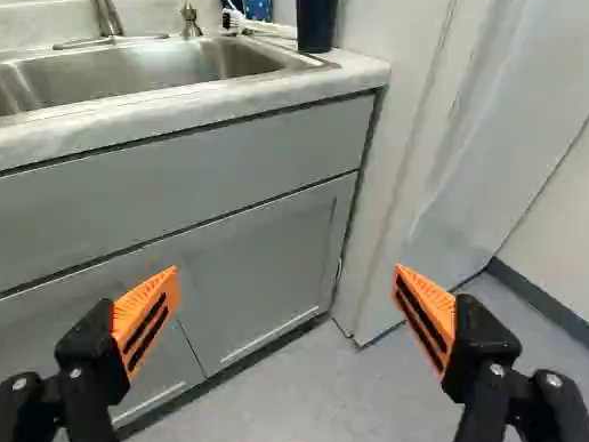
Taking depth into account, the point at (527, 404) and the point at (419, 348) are 94 centimetres apart.
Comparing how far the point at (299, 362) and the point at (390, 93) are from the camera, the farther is the point at (299, 362).
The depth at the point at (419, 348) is 92 centimetres.
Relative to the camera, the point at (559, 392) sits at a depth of 10 centimetres.
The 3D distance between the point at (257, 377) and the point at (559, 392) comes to 86 centimetres.
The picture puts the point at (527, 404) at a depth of 10 centimetres.
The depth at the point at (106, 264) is 41 centimetres.
